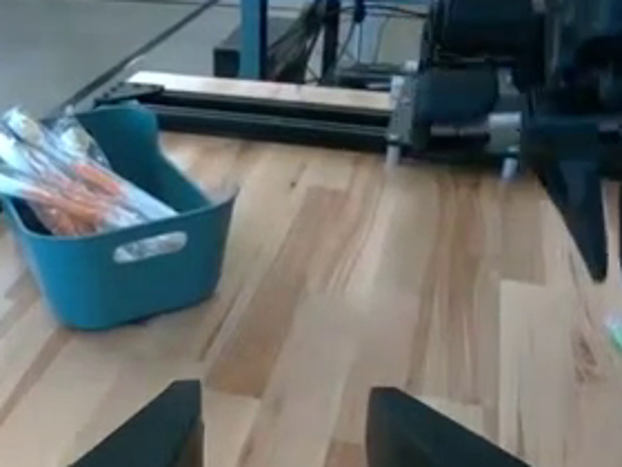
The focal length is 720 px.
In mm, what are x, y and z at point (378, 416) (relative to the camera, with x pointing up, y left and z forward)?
(-25, -9, 99)

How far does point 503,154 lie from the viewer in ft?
2.366

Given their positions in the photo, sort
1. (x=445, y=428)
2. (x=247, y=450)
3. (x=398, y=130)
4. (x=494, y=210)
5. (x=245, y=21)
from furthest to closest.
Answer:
(x=245, y=21), (x=398, y=130), (x=494, y=210), (x=247, y=450), (x=445, y=428)

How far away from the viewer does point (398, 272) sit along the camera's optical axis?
1.814 feet

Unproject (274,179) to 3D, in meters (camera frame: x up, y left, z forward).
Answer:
(0.050, 0.036, 0.689)

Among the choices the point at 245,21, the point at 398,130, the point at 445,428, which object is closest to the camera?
the point at 445,428

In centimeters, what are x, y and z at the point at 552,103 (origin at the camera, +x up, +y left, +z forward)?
(6.2, -11.6, 37.4)

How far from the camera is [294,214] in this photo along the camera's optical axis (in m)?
0.626

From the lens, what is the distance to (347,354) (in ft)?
1.513

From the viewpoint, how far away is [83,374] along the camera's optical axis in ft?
1.400

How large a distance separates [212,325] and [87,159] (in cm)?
16.7

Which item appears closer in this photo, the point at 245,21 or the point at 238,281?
the point at 238,281

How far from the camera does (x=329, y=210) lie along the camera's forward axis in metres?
0.638

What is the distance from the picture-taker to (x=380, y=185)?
2.243 feet

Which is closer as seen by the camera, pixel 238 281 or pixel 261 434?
pixel 261 434

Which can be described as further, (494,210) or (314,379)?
(494,210)

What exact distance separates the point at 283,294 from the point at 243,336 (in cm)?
5.7

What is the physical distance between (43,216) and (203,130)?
0.325 metres

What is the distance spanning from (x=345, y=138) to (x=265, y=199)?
142 millimetres

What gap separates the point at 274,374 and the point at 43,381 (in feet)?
0.467

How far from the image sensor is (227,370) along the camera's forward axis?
440 millimetres

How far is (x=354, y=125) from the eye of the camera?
0.761m

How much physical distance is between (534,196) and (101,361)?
42.2cm
